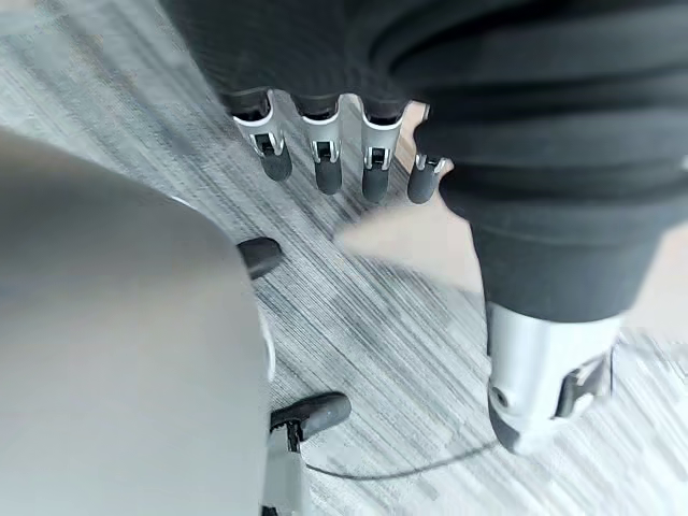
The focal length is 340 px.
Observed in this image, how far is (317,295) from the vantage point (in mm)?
624

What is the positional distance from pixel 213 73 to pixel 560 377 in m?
0.110

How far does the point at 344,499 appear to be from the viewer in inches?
26.02

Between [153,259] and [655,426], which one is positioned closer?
[153,259]

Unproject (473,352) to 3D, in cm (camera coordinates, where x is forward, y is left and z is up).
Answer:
(70.4, -25.5, -15.7)

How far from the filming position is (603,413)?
0.795 m

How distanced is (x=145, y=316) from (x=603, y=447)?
1.035m

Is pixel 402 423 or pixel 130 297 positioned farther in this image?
pixel 402 423

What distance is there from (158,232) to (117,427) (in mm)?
81

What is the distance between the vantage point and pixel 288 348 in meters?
0.619

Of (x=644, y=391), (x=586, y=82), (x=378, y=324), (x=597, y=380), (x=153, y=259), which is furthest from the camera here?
(x=644, y=391)

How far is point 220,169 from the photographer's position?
1.877 ft

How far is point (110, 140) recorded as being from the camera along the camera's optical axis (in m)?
0.534

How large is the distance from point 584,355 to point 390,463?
2.342 ft

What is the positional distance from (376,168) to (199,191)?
49.1 cm

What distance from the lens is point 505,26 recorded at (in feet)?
0.143

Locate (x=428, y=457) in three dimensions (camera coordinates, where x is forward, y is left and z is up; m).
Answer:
(0.697, -0.158, -0.372)

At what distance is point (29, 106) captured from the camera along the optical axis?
1.663 feet

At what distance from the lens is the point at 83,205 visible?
120 millimetres

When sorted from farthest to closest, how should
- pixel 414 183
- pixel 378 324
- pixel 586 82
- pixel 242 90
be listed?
1. pixel 378 324
2. pixel 414 183
3. pixel 242 90
4. pixel 586 82

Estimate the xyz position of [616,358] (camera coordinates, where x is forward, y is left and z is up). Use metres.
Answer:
(0.792, -0.620, -0.191)

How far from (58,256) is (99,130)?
1.875 feet

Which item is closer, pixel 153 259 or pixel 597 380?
pixel 597 380
